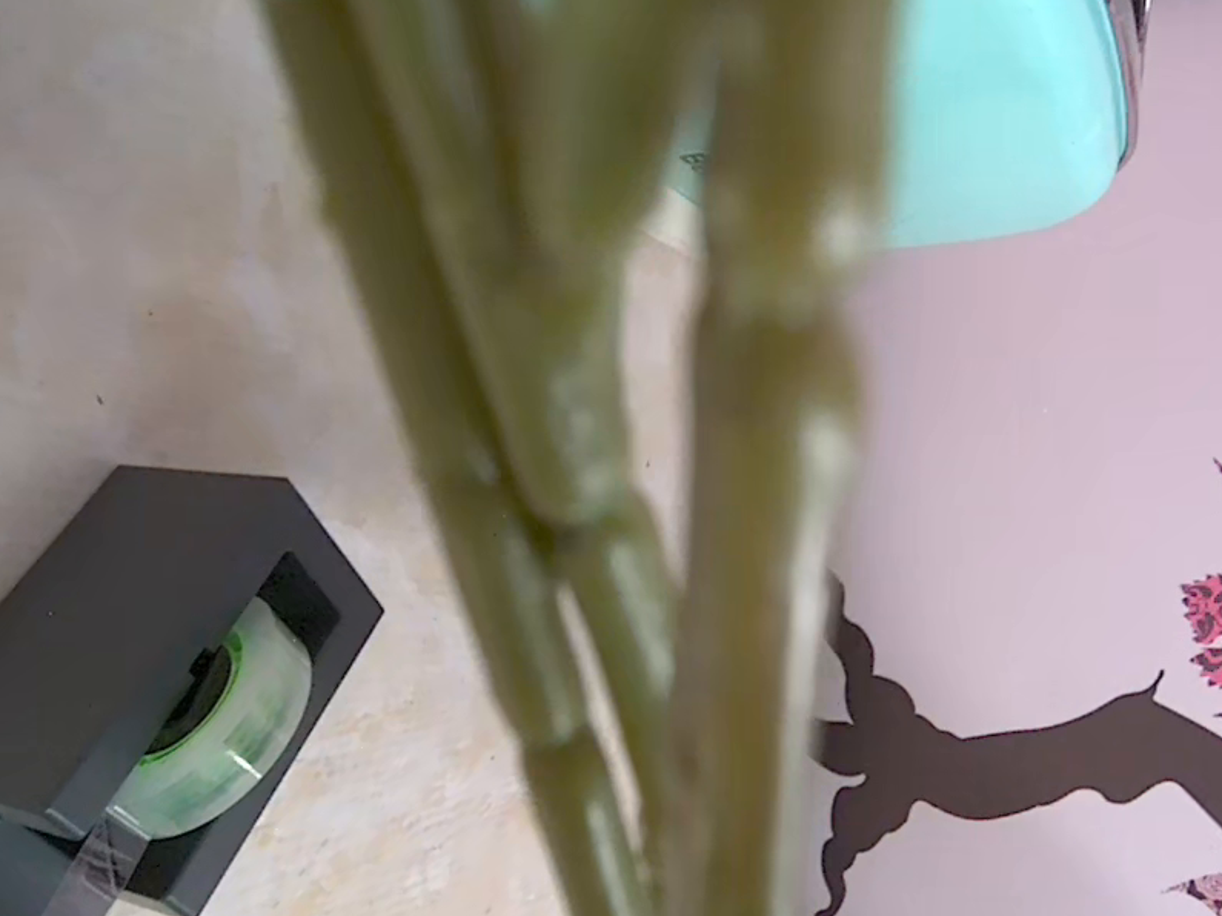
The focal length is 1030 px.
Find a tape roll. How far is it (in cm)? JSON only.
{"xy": [231, 727], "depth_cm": 20.1}
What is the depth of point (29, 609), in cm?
21.9
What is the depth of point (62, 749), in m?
0.190
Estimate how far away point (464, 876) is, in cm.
38.3
